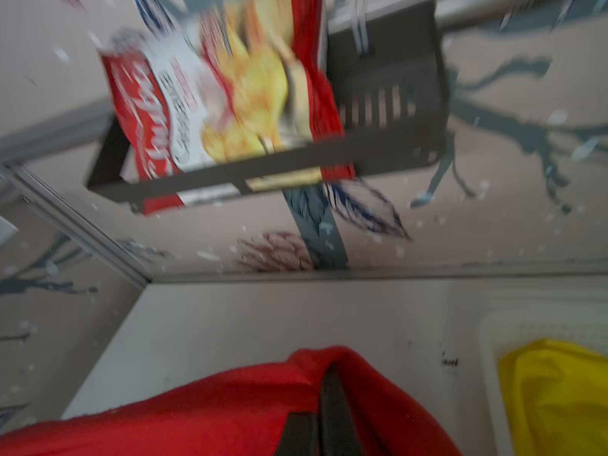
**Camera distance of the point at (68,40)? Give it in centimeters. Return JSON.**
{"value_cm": 37.5}

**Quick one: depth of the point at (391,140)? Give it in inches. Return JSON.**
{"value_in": 7.5}

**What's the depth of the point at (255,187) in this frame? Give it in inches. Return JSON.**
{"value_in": 10.7}

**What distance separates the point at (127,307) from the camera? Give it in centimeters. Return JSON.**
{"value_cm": 78.4}

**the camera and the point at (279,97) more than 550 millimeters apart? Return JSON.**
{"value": false}

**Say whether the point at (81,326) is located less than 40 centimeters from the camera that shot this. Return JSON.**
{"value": false}

